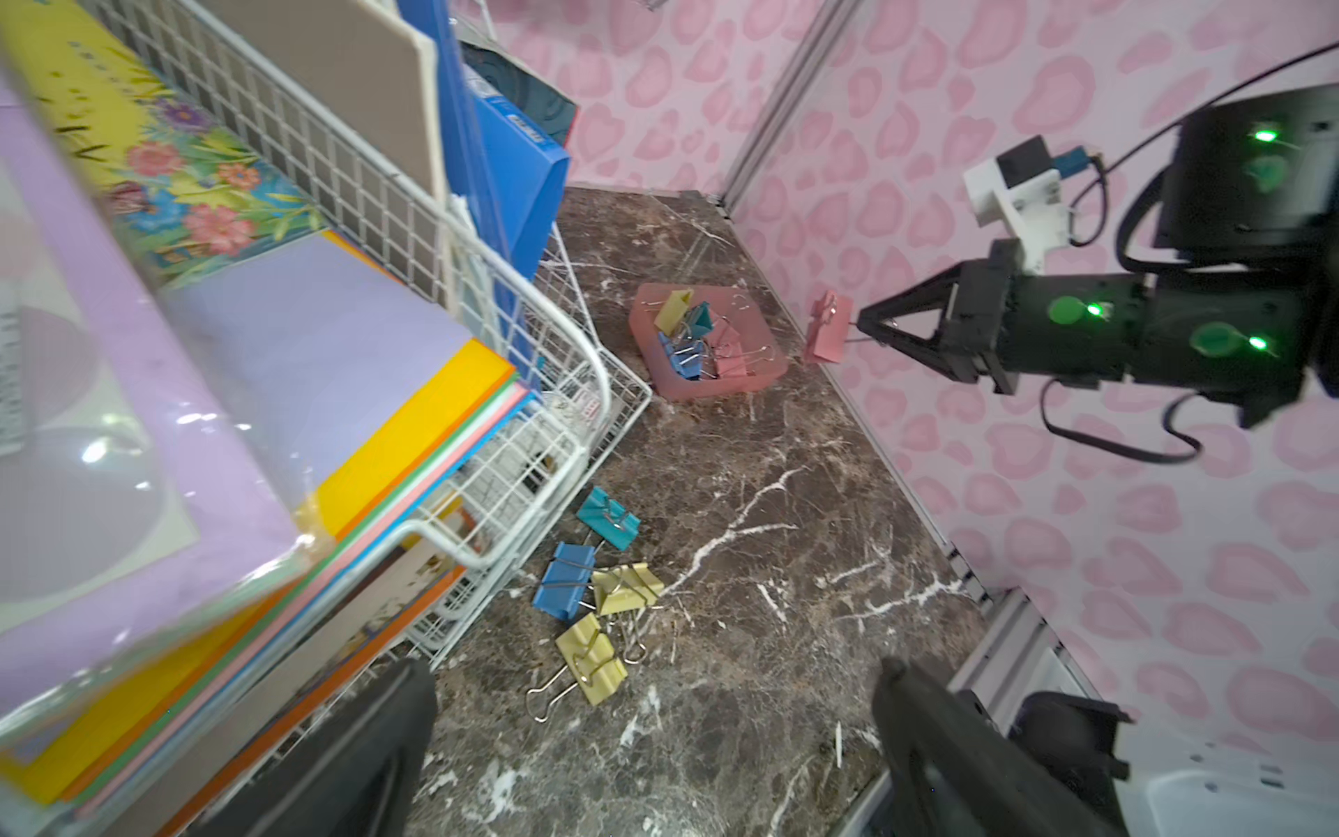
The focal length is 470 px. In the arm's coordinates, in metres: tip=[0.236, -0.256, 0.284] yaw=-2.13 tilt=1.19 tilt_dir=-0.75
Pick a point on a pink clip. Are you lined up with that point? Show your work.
Pink clip: pixel (830, 323)
Going straight down, the gripper lands at: (466, 776)
Error right in the image ≈ 0.177 m
Error up in the image ≈ 0.253 m
Image right, in the arm's axes = (cos(yaw), sin(yaw)) = (cos(-2.13), sin(-2.13)) = (-0.531, -0.848)
Image up, in the arm's axes = (-sin(yaw), cos(yaw)) = (0.848, -0.531)
Move = error right × image right + error up × image up = 0.177 × (-0.531, -0.848) + 0.253 × (0.848, -0.531) = (0.121, -0.284) m
Target = tip + move = (0.236, -0.256) + (0.121, -0.284) = (0.357, -0.540) m
Distance to move = √(0.121² + (-0.284)²) = 0.309 m
Lined up (within 0.02 m)? 0.309 ≥ 0.02, so no
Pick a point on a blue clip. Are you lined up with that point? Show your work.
Blue clip: pixel (621, 527)
Going straight down, the gripper lands at: (466, 776)
Error right in the image ≈ 0.073 m
Error up in the image ≈ 0.145 m
Image right, in the arm's axes = (cos(yaw), sin(yaw)) = (cos(-2.13), sin(-2.13)) = (-0.531, -0.848)
Image up, in the arm's axes = (-sin(yaw), cos(yaw)) = (0.848, -0.531)
Move = error right × image right + error up × image up = 0.073 × (-0.531, -0.848) + 0.145 × (0.848, -0.531) = (0.084, -0.139) m
Target = tip + move = (0.236, -0.256) + (0.084, -0.139) = (0.320, -0.395) m
Distance to move = √(0.084² + (-0.139)²) = 0.162 m
Lined up (within 0.02 m)? 0.162 ≥ 0.02, so no
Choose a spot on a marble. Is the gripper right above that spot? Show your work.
Marble: pixel (797, 559)
Going straight down, the gripper lands at: (466, 776)
Error right in the image ≈ 0.286 m
Error up in the image ≈ 0.175 m
Image right, in the arm's axes = (cos(yaw), sin(yaw)) = (cos(-2.13), sin(-2.13)) = (-0.531, -0.848)
Image up, in the arm's axes = (-sin(yaw), cos(yaw)) = (0.848, -0.531)
Move = error right × image right + error up × image up = 0.286 × (-0.531, -0.848) + 0.175 × (0.848, -0.531) = (-0.003, -0.335) m
Target = tip + move = (0.236, -0.256) + (-0.003, -0.335) = (0.233, -0.591) m
Distance to move = √((-0.003)² + (-0.335)²) = 0.335 m
Lined up (within 0.02 m)? 0.335 ≥ 0.02, so no
